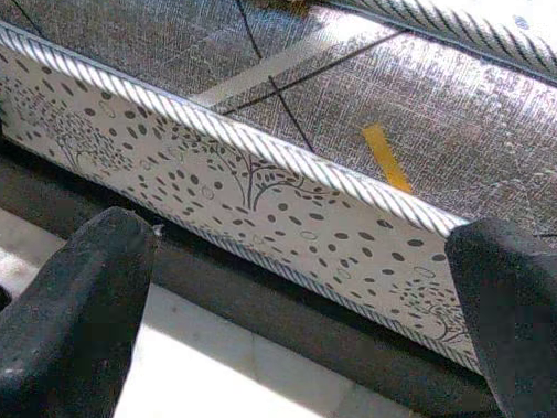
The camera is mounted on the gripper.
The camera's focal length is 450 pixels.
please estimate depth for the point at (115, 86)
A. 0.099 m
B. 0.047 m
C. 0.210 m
C
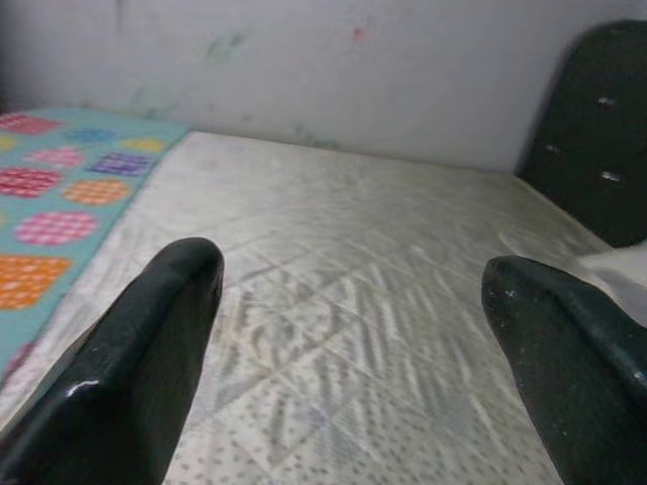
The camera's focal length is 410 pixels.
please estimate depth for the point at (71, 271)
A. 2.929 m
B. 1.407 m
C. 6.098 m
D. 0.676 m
D
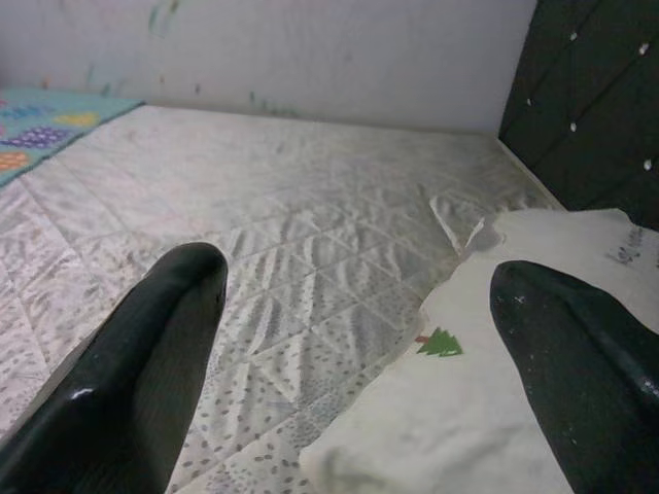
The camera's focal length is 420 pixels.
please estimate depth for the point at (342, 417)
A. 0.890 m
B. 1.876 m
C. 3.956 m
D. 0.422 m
D
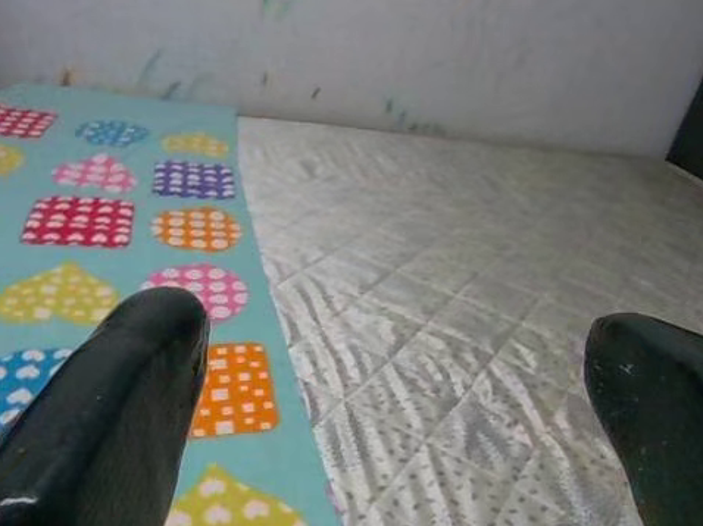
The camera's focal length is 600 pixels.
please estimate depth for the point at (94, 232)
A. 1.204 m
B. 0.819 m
B
